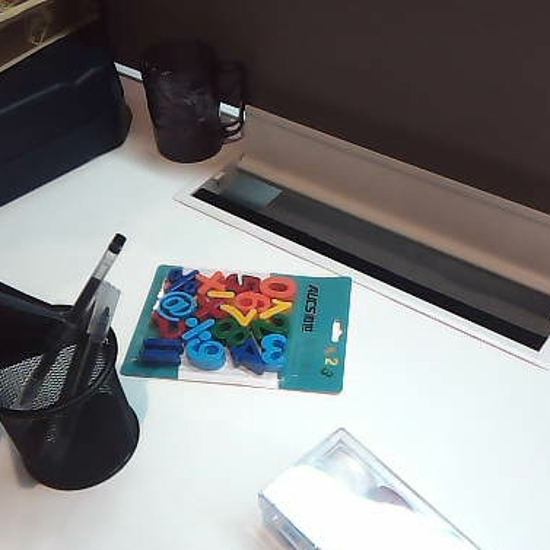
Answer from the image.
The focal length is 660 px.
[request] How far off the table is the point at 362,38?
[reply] ~5.6 inches.
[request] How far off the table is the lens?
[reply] ~16.4 inches.
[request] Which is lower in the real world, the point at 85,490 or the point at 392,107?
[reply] The point at 85,490.
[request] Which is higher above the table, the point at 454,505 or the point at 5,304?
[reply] The point at 5,304.
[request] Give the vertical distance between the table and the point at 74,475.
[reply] ~0.7 inches.
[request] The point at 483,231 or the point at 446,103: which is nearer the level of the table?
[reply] The point at 483,231.
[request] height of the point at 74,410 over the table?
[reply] ~3.4 inches.
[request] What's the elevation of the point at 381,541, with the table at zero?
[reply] ~1.6 inches.
